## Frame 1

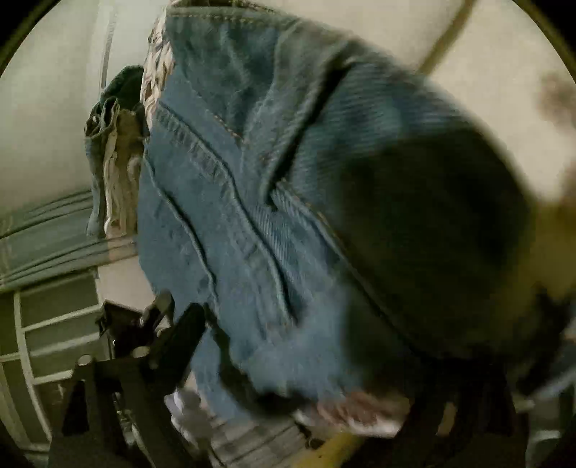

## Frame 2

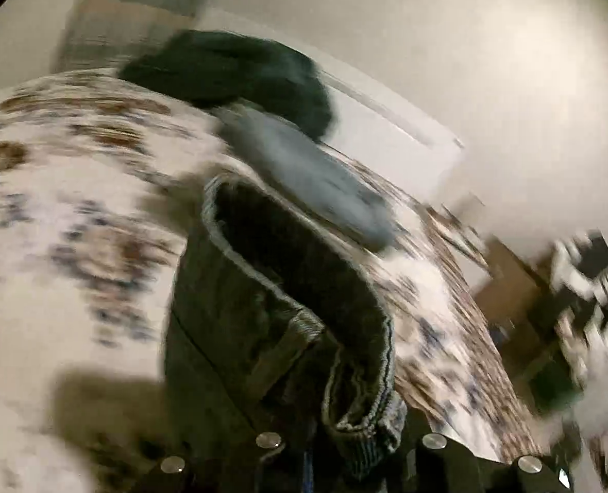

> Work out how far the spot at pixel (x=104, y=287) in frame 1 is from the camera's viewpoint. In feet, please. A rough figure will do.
roughly 4 ft
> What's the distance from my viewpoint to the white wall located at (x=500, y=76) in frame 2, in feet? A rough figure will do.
roughly 5 ft
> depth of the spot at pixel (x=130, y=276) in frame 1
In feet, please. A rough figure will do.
roughly 5 ft
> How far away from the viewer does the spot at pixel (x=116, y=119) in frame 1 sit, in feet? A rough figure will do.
roughly 1 ft
